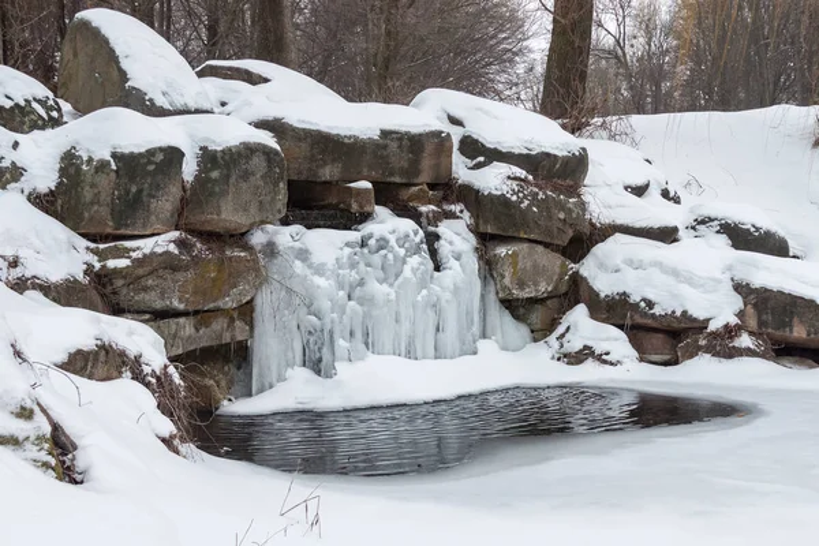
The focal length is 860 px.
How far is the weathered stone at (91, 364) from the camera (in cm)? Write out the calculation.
Opposite edges: (61, 369), (126, 351)
Actual span ≈ 28.2 cm
Span in the image = √((126 − 61)² + (369 − 351)²) = 67 px
Depth = focal length × actual span / span in the image = 860 × 28.2 / 67 = 362.0 cm
